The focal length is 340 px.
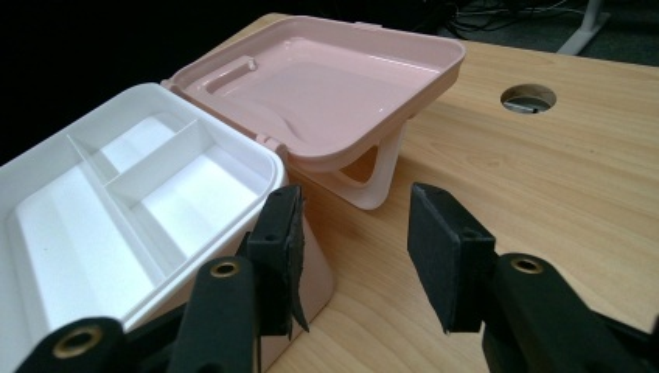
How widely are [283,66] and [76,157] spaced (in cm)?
19.9

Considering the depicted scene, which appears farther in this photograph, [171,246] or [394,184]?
[394,184]

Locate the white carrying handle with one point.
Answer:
[373, 182]

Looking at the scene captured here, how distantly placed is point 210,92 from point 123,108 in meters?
0.074

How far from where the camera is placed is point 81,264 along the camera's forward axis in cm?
20.3

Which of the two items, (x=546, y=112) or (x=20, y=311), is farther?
(x=546, y=112)

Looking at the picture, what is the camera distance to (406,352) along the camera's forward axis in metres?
0.221

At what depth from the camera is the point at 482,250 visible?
0.070 meters

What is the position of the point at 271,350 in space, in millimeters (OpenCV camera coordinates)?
(-39, 111, 228)

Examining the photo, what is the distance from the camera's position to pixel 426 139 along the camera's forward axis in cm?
34.0

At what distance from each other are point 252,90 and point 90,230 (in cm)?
17.1

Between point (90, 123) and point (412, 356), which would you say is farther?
point (90, 123)

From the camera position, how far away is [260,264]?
73 mm

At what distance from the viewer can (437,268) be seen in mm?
81

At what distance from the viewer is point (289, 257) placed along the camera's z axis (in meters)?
0.074

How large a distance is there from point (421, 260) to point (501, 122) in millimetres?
292

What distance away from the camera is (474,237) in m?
0.072

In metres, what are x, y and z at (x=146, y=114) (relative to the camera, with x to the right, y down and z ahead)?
(-0.162, -0.065, 0.299)
